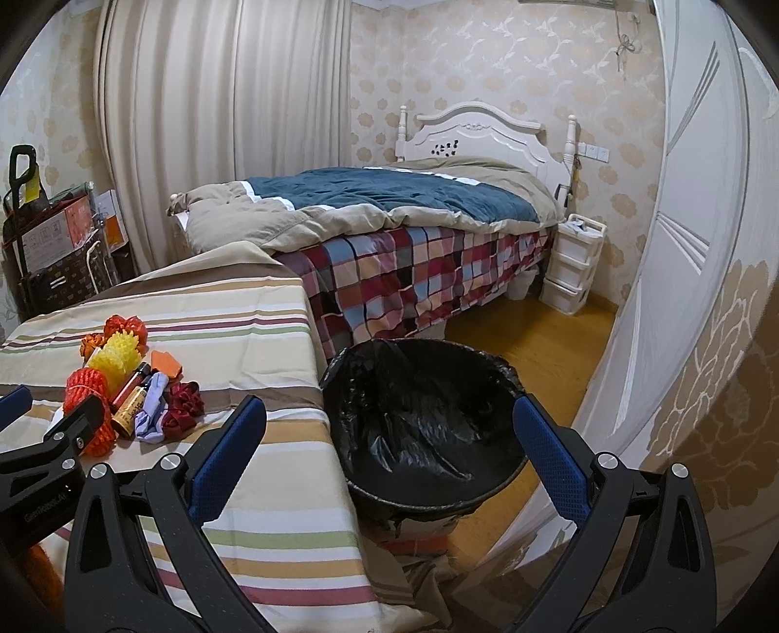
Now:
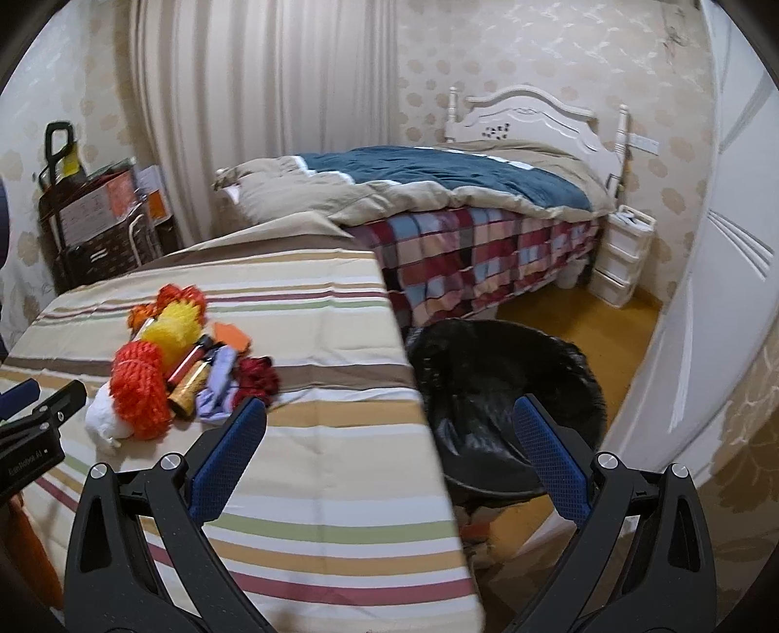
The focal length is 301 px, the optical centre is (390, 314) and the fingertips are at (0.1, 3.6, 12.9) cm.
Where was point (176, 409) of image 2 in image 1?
[119, 429]
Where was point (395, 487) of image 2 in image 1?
[296, 499]
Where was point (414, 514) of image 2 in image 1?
[314, 524]
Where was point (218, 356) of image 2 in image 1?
[152, 381]
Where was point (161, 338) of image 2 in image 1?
[105, 366]
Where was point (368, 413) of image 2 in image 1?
[278, 431]
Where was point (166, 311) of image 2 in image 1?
[110, 341]
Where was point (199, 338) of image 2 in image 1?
[138, 365]
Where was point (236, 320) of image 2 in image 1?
[170, 348]
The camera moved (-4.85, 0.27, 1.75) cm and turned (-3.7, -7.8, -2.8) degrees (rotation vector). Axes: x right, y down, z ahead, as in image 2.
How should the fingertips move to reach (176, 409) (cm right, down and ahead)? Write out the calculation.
Same point in image 1: (119, 429)
Lens distortion: too large to triangulate
Estimated depth ≈ 19.4 cm
Right of the camera ≈ -17.7 cm
Down from the camera ≈ 7.9 cm
Offset = (right, down, depth) - fingertips = (-17.7, 7.9, 19.4) - (0.1, 3.6, 12.9) = (-17.8, 4.3, 6.5) cm
Between the fingers? no
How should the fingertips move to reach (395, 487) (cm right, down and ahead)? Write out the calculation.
Same point in image 1: (296, 499)
Lens distortion: too large to triangulate
Estimated depth ≈ 16.9 cm
Right of the camera ≈ 0.3 cm
Down from the camera ≈ 11.0 cm
Offset = (right, down, depth) - fingertips = (0.3, 11.0, 16.9) - (0.1, 3.6, 12.9) = (0.2, 7.4, 4.0) cm
Between the fingers? no
